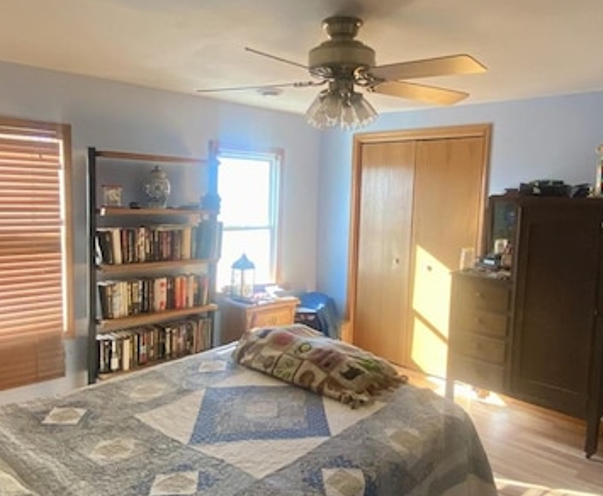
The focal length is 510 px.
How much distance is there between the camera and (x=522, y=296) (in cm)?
336

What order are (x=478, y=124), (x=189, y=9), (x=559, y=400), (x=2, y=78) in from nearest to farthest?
(x=189, y=9) → (x=2, y=78) → (x=559, y=400) → (x=478, y=124)

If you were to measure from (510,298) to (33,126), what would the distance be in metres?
3.15

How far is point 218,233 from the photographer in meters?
3.74

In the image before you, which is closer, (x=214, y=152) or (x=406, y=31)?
(x=406, y=31)

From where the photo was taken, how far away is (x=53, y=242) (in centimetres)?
304

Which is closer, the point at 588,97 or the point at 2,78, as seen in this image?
the point at 2,78

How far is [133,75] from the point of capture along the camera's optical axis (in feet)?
9.97

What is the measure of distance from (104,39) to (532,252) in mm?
2749

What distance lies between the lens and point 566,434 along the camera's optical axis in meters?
3.59

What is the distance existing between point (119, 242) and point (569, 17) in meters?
2.67

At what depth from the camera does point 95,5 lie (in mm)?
1849

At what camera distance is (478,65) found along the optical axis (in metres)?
1.77

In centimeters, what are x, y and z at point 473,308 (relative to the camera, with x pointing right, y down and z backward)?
(113, 39, -360)

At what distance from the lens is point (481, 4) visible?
191 centimetres

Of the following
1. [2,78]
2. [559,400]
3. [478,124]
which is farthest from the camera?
[478,124]

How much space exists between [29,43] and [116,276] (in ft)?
5.31

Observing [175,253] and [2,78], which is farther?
[175,253]

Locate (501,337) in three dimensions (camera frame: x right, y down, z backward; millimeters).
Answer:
(1265, 557, -3482)

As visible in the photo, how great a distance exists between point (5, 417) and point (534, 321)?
2.93 meters

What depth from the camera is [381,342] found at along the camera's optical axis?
4.71 m

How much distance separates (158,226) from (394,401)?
2047mm

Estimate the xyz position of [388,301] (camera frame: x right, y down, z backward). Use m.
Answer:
(0.73, 0.45, -4.62)
